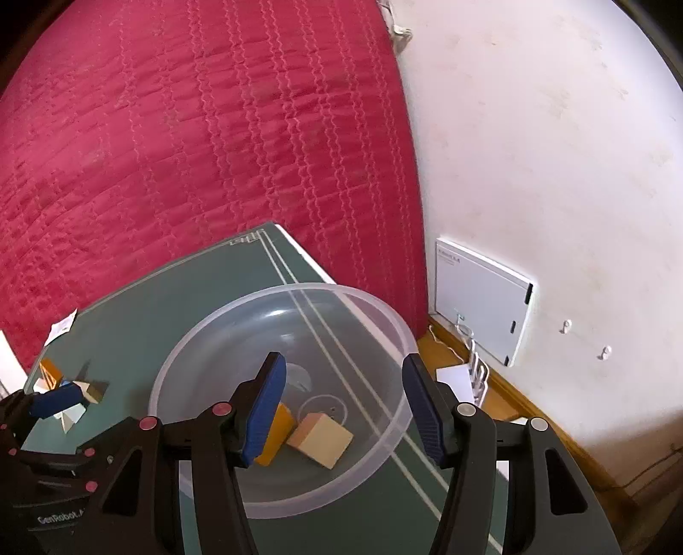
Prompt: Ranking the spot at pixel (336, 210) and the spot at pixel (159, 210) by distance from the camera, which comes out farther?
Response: The spot at pixel (336, 210).

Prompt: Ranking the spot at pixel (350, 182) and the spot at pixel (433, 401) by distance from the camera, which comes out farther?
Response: The spot at pixel (350, 182).

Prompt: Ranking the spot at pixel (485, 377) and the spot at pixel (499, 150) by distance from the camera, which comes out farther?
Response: The spot at pixel (485, 377).

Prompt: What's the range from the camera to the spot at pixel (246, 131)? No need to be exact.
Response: 55 cm.

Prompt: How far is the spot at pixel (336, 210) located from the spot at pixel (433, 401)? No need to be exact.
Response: 71 cm.

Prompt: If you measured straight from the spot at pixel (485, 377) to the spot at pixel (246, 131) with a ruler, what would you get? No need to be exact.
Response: 108 cm.

